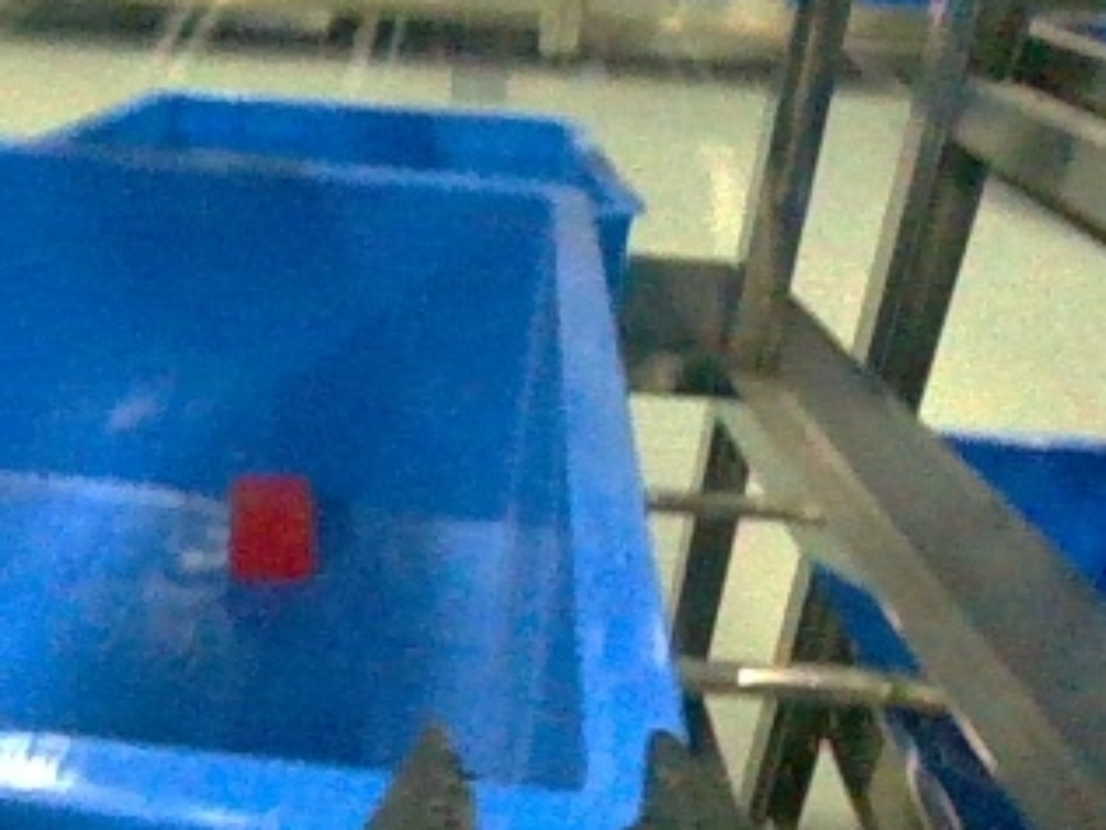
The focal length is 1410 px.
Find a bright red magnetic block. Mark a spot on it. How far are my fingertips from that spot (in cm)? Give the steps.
Where the fingertips would meet: at (546, 770), depth: about 10.1 cm
Bright red magnetic block: at (271, 509), depth: about 61.8 cm
Ahead = object depth - fingertip depth = 61.8 - 10.1 = 51.7 cm
Right of the fingertips: about -7.5 cm
Down from the fingertips: about 0.2 cm
Straight-line distance = sqrt(ahead^2 + right^2 + down^2) = sqrt(51.7^2 + (-7.5)^2 + 0.2^2) = 52.2 cm
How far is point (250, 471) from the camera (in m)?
0.69
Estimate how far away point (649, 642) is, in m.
0.26
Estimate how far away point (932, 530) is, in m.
0.75
